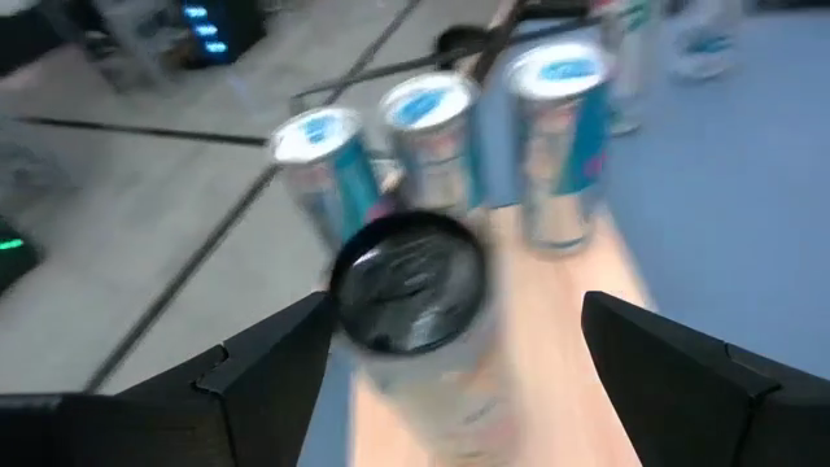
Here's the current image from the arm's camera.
<question>Is the blue can at (x=320, y=153) within 30 cm of the gripper's fingertips in a straight line? True or false?</question>
<answer>true</answer>
<question>would the gripper's fingertips end up short of the blue-topped can at (x=428, y=105) after going 9 cm forward? True or false?</question>
<answer>true</answer>
